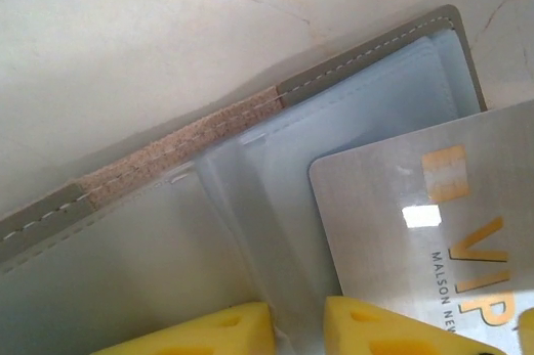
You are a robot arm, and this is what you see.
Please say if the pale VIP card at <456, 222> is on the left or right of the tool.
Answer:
right
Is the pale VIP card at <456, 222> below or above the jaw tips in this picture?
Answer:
above
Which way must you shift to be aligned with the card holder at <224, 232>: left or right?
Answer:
left
